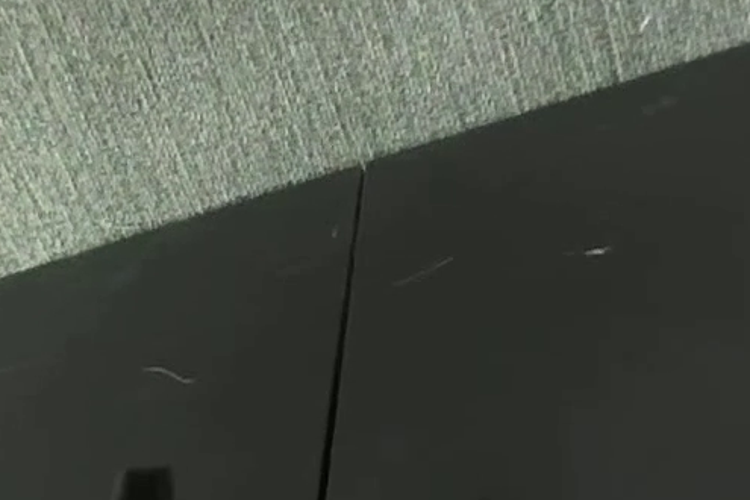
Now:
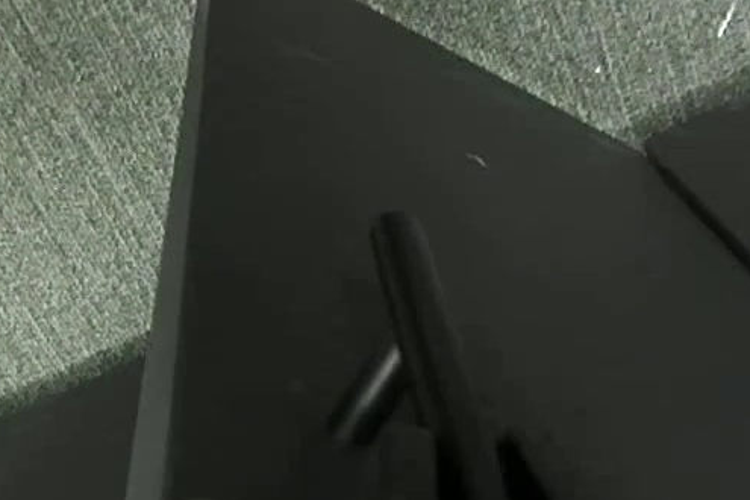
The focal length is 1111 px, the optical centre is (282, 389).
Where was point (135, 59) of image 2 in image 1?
out of view
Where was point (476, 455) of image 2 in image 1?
on the gripper
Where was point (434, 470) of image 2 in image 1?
on the gripper
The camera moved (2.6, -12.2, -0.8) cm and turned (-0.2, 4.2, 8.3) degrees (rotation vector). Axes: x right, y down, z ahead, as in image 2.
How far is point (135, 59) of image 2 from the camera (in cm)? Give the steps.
In image 1: out of view, so can't triangulate
Estimated depth ≈ 82.8 cm
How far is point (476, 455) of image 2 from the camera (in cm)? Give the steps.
In image 1: it moves with the camera, so can't triangulate
Estimated depth ≈ 15.8 cm
